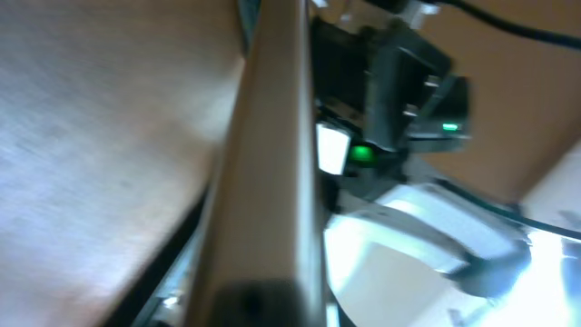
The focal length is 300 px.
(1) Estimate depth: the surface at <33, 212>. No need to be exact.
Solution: roughly 102 millimeters
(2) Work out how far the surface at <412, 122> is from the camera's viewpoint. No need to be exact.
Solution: roughly 186 millimeters
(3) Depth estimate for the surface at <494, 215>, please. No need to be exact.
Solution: roughly 349 millimeters
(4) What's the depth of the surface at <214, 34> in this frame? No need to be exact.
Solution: roughly 183 millimeters
